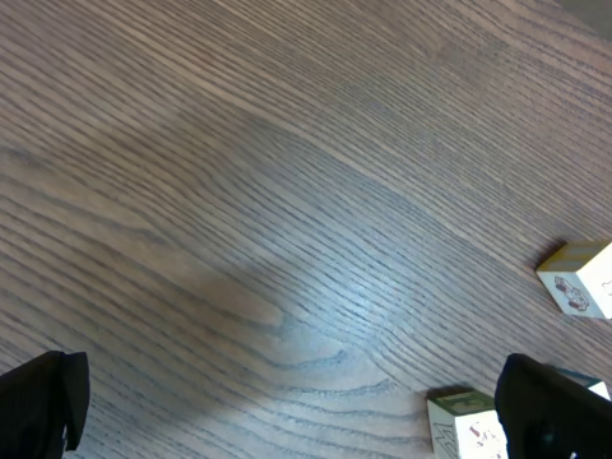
**Question:** How far laterally do the gripper fingers have to travel to be aligned with the white cube at (588,274)?
**Answer:** For the white cube at (588,274): 16.1 centimeters to the right.

**Question:** In the direction the gripper is pointing, how far off is the white cube at (588,274)?
**Answer:** Roughly 11.0 centimeters ahead of the tips.

